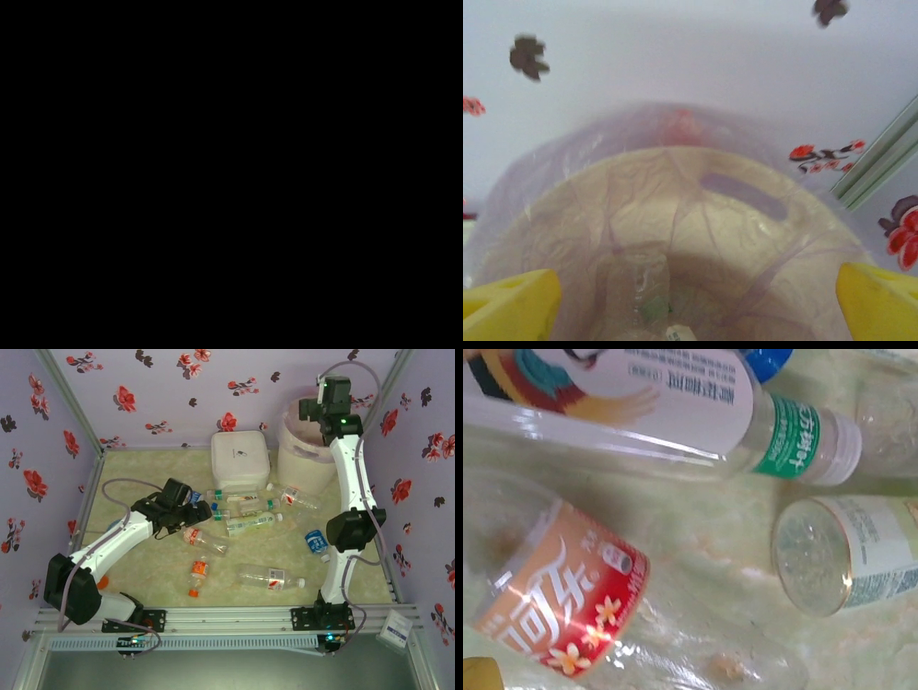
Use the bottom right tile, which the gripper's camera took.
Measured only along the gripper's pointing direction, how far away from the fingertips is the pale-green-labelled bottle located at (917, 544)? 12.4 cm
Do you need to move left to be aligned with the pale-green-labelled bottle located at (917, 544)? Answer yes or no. No
